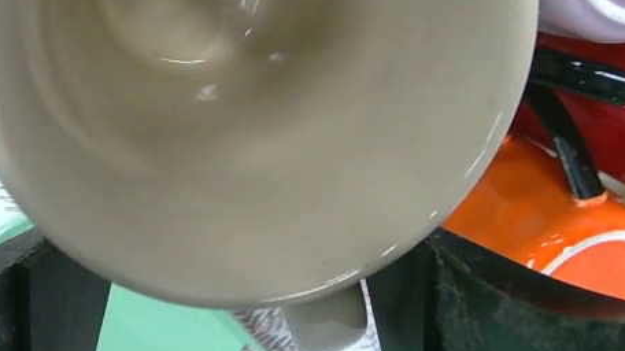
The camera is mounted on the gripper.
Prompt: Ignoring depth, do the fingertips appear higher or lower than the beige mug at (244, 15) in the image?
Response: lower

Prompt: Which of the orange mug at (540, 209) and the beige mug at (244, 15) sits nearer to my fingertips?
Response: the beige mug

